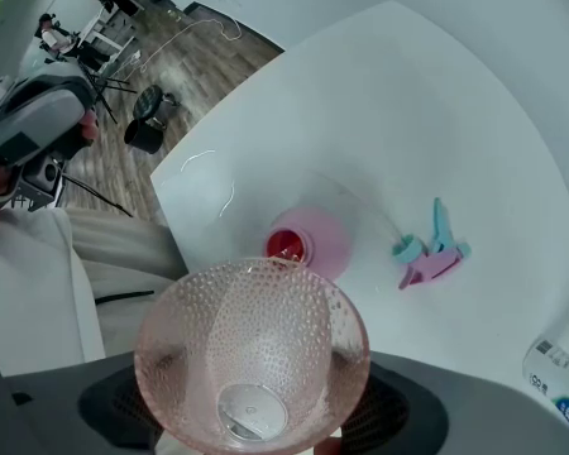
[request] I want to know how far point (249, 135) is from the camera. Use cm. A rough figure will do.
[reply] It's 28 centimetres away.
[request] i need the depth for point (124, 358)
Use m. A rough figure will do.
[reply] 0.05 metres from the camera.
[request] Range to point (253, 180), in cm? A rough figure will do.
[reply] Depth: 28 centimetres.
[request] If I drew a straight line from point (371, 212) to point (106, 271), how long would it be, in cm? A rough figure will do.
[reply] Looks like 34 centimetres.
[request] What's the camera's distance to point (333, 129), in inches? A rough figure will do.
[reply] Approximately 10 inches.
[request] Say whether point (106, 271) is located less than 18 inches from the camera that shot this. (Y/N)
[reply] Y.
